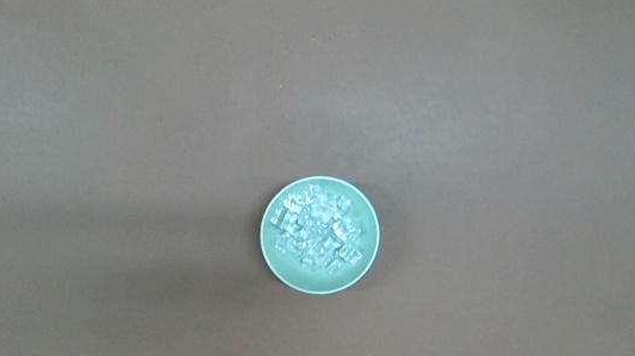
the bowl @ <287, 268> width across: 5.4 inches
